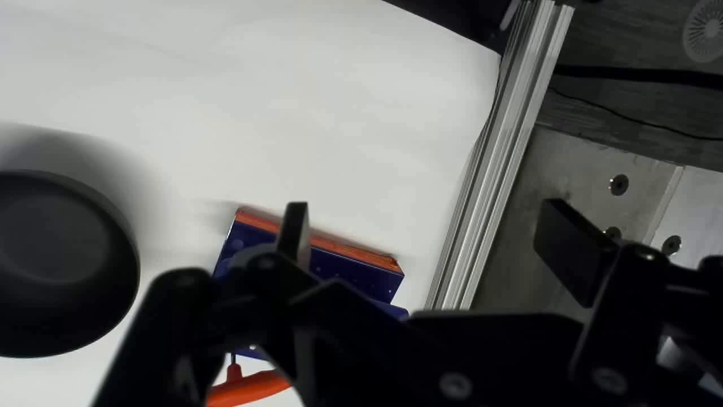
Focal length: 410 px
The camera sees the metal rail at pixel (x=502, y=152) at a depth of 17 inches.
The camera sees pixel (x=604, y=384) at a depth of 3 inches.
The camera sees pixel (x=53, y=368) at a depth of 17 inches.
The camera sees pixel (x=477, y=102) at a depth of 17 inches.
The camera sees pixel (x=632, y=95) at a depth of 57 inches.
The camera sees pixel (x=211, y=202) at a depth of 16 inches.
